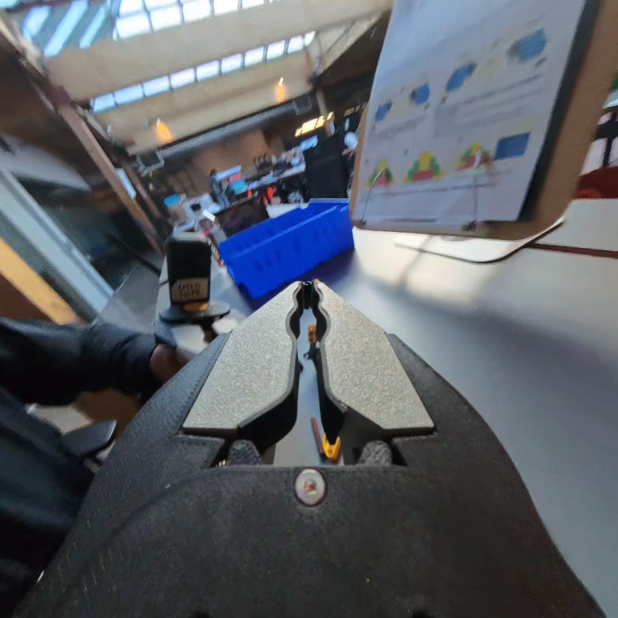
Estimate the distance between the camera and point (236, 3).
[a] 1.0 metres
[b] 4.2 metres
[c] 8.6 metres
[d] 2.1 metres
b
Estimate the distance between the camera and point (293, 280).
[a] 0.3 metres
[b] 0.6 metres
[c] 1.2 metres
b
Estimate the distance between the camera and point (15, 239).
[a] 1.7 metres
[b] 14.0 metres
[c] 3.4 metres
[d] 6.9 metres
c
Estimate the distance between the camera and point (213, 178).
[a] 10.0 metres
[b] 1.0 metres
[c] 4.6 metres
[d] 2.1 metres
c
Estimate the distance between the camera and point (319, 16).
[a] 4.3 metres
[b] 0.7 metres
[c] 1.3 metres
[d] 2.4 metres
a
